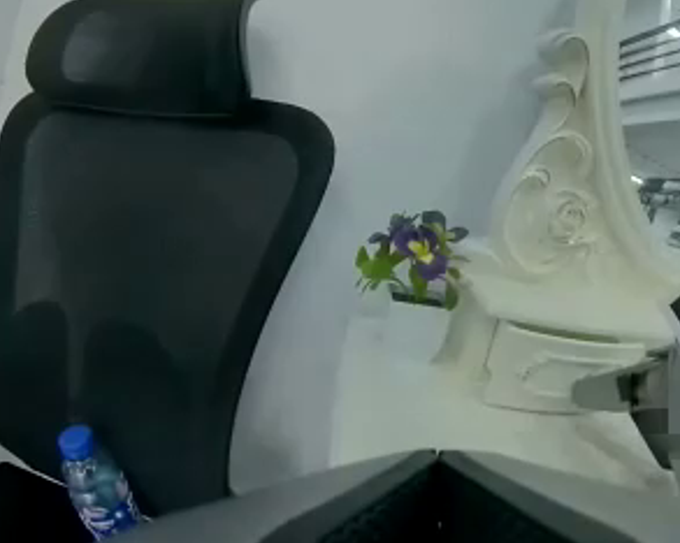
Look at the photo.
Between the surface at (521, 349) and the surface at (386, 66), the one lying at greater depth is the surface at (386, 66).
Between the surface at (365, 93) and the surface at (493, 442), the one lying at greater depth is the surface at (365, 93).
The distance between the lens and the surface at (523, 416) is 28.1 cm.
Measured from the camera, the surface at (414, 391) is 31.2 cm away.
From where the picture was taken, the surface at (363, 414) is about 27.2 cm away.
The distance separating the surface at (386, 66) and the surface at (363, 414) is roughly 43.5 cm.
